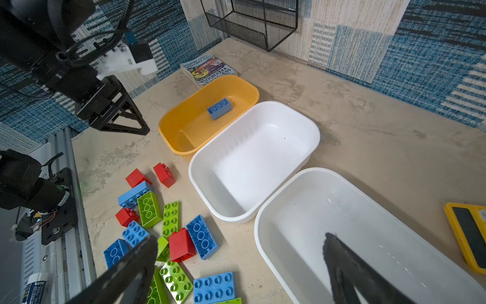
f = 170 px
The white container at [247, 162] is located 0.293m from the end effector's fingertips.
Compared with the fingertips, the blue brick at [206, 245] sits off to the side by 0.056m left.
Seen from the camera, the blue brick at [206, 245] lies at a depth of 0.299m.
